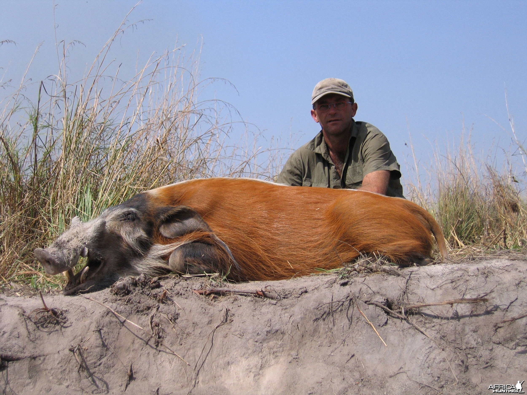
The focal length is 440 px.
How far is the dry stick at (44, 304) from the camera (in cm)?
252.3
